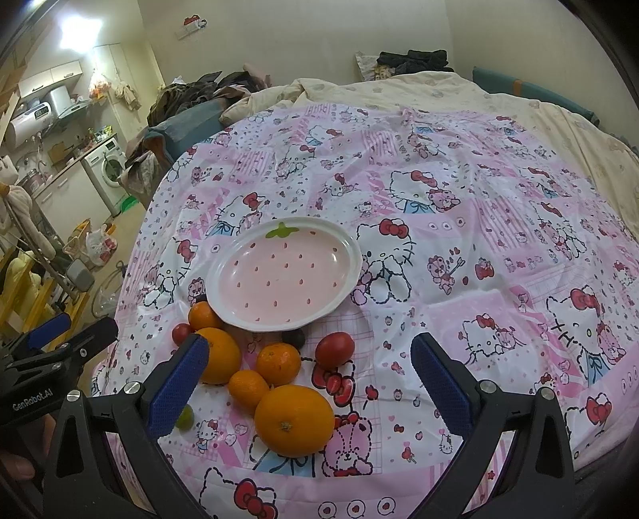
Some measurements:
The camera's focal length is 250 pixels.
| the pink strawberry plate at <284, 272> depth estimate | 33 centimeters |
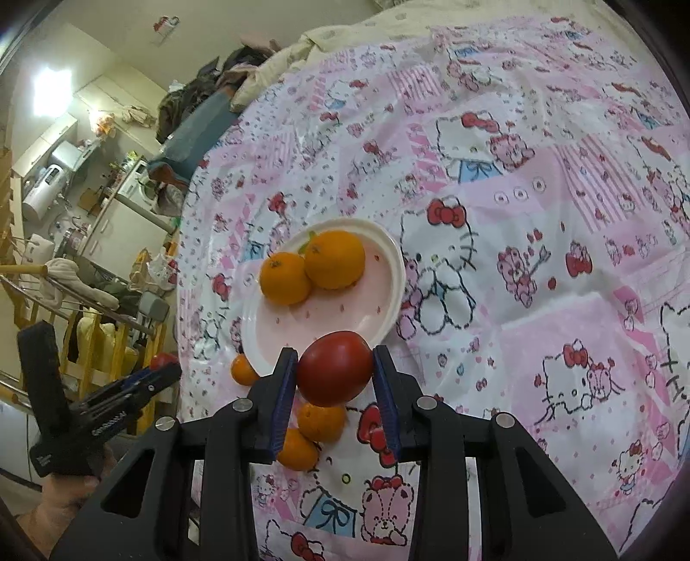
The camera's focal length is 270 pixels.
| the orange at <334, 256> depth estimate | 25 centimeters |
